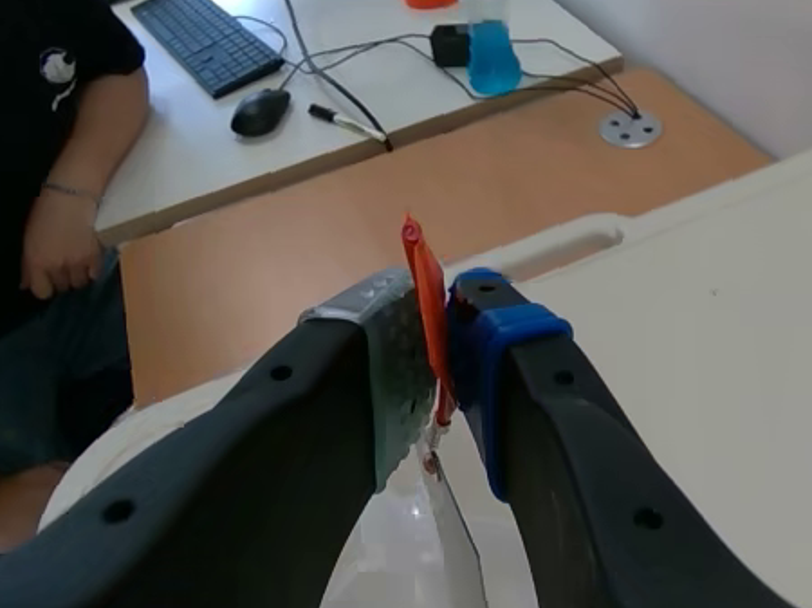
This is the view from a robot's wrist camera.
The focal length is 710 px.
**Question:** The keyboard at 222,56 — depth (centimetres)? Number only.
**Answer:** 103.8

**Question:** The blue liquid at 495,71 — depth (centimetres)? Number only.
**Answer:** 91.9

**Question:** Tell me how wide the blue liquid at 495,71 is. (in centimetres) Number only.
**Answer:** 5.9

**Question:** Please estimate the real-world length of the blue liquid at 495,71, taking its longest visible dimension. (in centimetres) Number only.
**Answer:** 9.0

